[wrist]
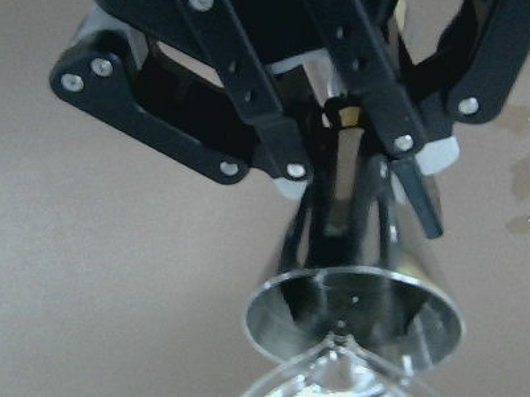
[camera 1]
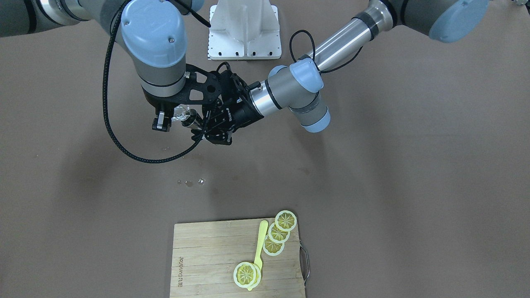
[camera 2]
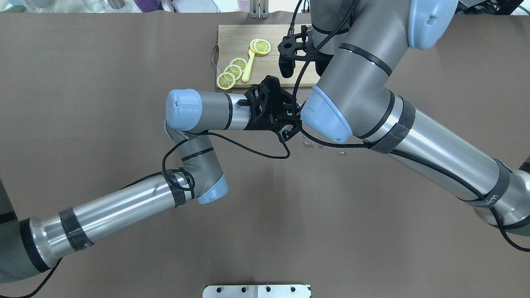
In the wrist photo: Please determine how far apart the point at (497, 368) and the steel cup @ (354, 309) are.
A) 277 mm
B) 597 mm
A)
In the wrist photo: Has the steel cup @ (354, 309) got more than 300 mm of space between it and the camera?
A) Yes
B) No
B)
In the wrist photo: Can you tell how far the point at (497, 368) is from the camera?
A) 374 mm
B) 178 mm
A)
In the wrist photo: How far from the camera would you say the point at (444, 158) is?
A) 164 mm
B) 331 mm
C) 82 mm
A)
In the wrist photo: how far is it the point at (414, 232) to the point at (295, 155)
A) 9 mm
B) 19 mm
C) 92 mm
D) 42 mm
D)
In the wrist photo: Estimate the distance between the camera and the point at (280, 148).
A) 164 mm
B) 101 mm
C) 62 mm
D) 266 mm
A)
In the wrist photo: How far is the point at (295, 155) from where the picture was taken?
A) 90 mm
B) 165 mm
B)
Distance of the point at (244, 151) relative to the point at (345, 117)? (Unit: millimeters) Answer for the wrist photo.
30 mm.
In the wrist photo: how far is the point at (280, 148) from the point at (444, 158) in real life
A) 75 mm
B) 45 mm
B)
